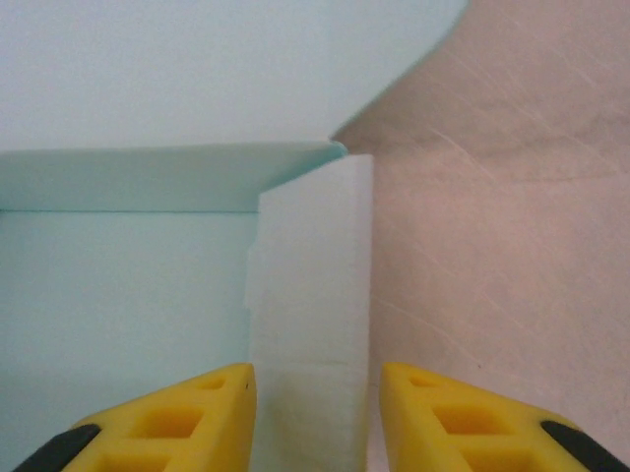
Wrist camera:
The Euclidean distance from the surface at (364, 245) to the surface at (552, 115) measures nine centimetres.
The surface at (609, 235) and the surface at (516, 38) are seven centimetres apart.
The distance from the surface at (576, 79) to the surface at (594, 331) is eight centimetres.
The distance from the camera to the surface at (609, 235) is twelve centimetres.
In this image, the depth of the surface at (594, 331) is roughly twelve centimetres.
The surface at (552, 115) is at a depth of thirteen centimetres.
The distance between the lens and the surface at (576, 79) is thirteen centimetres.
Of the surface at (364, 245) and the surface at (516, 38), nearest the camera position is the surface at (364, 245).
